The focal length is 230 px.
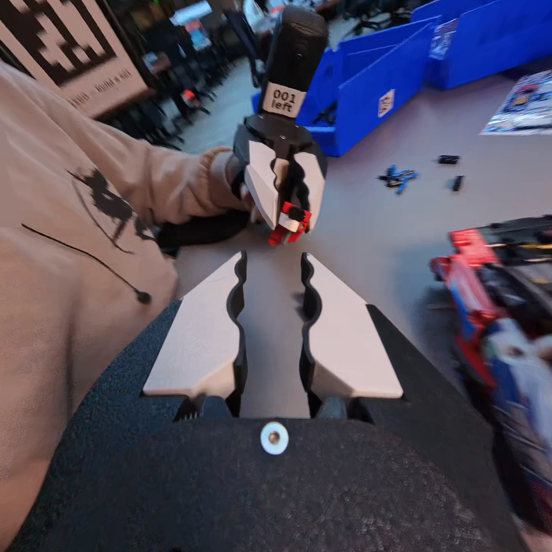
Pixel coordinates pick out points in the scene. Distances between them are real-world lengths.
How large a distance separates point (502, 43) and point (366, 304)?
602 millimetres

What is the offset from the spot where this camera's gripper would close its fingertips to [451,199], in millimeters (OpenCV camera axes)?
(204, -75, 116)

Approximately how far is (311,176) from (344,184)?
16.3 cm

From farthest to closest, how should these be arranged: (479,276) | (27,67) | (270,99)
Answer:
(27,67) → (270,99) → (479,276)

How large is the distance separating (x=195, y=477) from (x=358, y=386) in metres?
0.044

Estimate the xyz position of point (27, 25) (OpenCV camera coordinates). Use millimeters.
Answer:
(-492, -496, 458)

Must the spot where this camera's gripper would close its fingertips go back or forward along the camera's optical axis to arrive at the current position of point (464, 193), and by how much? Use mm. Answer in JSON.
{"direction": "forward", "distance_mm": 116}

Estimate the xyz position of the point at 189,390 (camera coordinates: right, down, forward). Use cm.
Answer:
(-2.3, 3.1, 6.2)

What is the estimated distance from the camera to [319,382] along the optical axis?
0.237 feet

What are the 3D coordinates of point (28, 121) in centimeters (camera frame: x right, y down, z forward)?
(-25.9, -16.2, 24.3)

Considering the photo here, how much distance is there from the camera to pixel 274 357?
0.214 m

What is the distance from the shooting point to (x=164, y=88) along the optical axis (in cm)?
377.0

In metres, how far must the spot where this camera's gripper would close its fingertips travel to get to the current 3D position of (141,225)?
0.250

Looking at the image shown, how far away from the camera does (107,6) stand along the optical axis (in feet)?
1.607

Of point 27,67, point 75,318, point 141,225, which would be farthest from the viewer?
point 27,67

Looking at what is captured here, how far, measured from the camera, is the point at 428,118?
0.397 m

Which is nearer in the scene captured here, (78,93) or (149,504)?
(149,504)

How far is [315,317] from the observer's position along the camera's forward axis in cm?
10.0

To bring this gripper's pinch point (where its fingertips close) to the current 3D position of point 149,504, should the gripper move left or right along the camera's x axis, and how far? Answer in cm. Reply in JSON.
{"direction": "left", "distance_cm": 2.2}

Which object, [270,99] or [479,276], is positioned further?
[270,99]

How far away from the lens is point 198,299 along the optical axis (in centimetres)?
9.5

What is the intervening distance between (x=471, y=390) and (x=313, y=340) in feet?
0.490

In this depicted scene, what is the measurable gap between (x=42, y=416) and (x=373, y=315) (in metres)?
0.247

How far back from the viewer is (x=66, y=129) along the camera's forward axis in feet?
0.970

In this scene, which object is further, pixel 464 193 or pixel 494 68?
pixel 494 68

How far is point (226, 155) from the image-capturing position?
1.033ft
